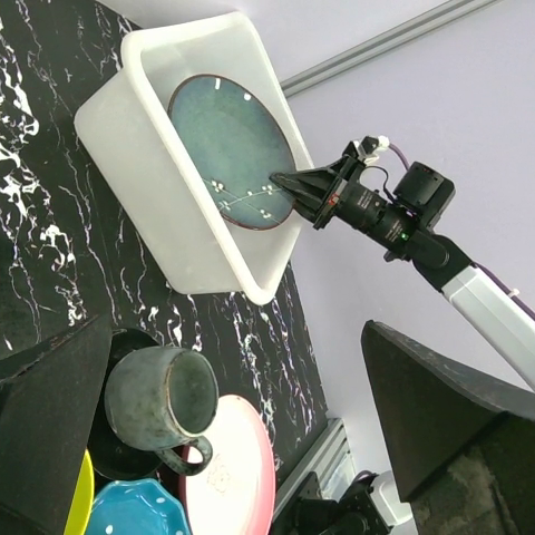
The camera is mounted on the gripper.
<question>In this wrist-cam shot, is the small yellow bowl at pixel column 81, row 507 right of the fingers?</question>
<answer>no</answer>
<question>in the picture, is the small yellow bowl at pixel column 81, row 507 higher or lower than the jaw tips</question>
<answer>lower</answer>
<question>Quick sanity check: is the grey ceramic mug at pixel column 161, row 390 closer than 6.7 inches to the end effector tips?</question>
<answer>no</answer>
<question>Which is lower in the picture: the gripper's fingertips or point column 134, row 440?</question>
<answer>point column 134, row 440</answer>
